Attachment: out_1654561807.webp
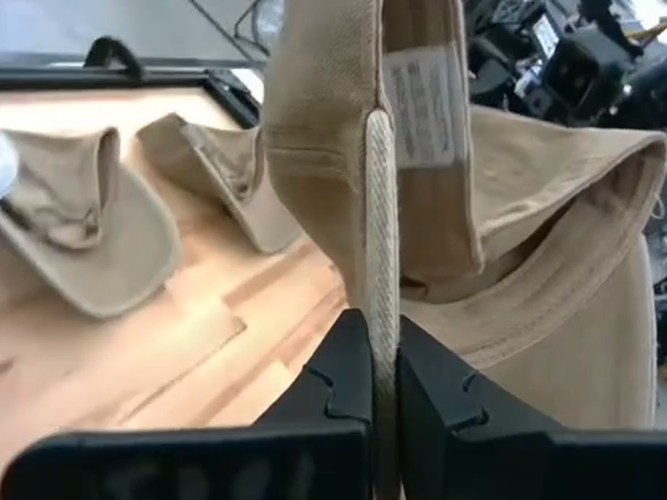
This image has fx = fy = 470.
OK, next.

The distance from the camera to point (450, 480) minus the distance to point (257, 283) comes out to -48.0 centimeters.
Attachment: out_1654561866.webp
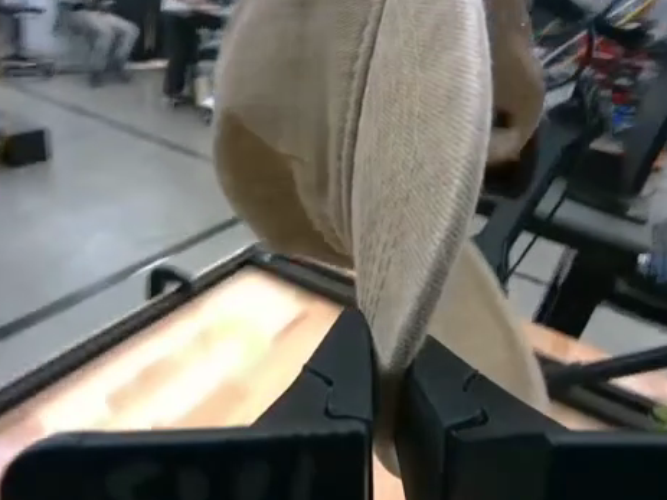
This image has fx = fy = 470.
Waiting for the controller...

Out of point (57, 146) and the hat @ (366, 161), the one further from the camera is point (57, 146).
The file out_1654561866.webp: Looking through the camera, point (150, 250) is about 244.3 centimeters away.
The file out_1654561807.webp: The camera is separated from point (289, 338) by 51.5 centimeters.
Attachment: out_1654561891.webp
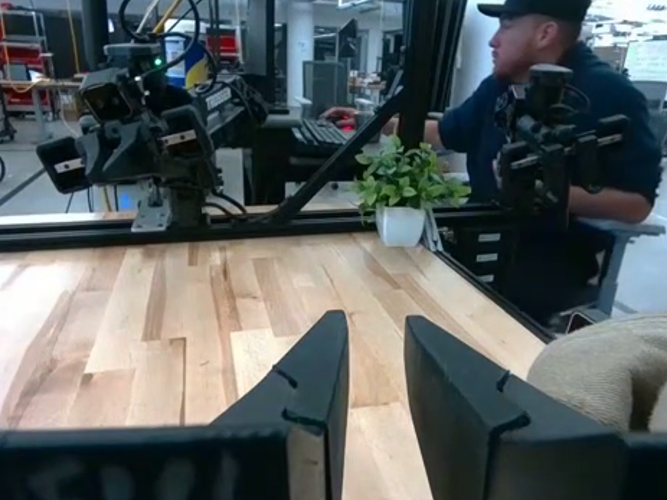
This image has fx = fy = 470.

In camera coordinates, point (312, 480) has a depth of 4.9 centimeters.
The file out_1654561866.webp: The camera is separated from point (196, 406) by 52.9 centimeters.
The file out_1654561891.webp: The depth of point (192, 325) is 40.4 centimeters.
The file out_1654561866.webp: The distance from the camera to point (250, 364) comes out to 60.3 centimeters.
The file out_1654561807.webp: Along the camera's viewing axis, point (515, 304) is 17.8 centimeters out.
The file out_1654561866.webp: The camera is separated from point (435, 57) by 8.5 centimeters.
